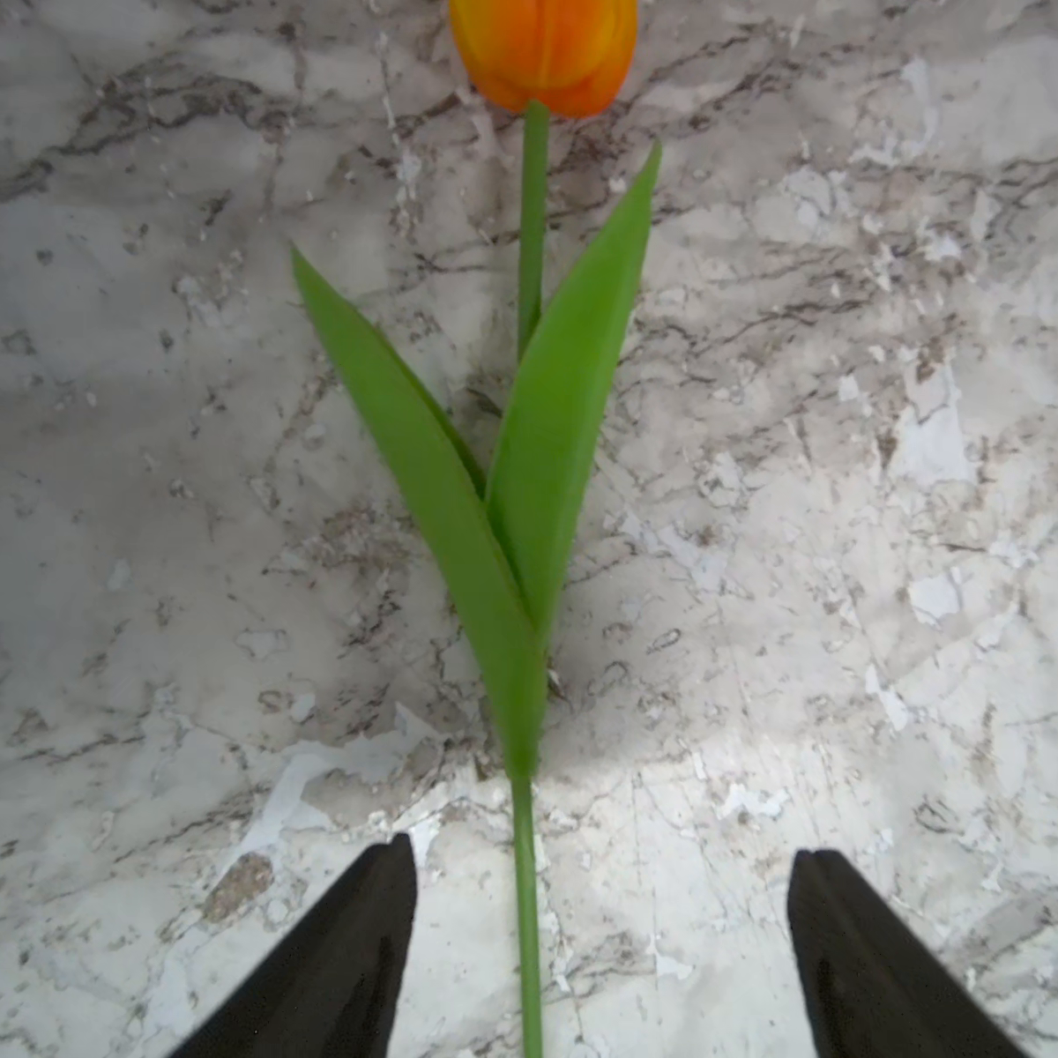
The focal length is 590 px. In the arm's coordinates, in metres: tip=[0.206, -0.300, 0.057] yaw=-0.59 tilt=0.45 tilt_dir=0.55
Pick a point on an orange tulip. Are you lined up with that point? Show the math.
Orange tulip: at (542, 55)
Where the gripper would land: (561, 751)
Offset right in the image ≈ -0.007 m
Offset up in the image ≈ 0.127 m
Image right, in the arm's axes = (cos(yaw), sin(yaw)) = (cos(-0.59), sin(-0.59)) = (0.831, -0.556)
Image up, in the arm's axes = (-sin(yaw), cos(yaw)) = (0.556, 0.831)
Move = offset right × image right + offset up × image up = -0.007 × (0.831, -0.556) + 0.127 × (0.556, 0.831) = (0.065, 0.109) m
Goal = tip + move = (0.206, -0.300) + (0.065, 0.109) = (0.271, -0.191) m
Length of the move = √(0.065² + 0.109²) = 0.127 m
Lined up (within 0.02 m)? 0.127 ≥ 0.02, so no
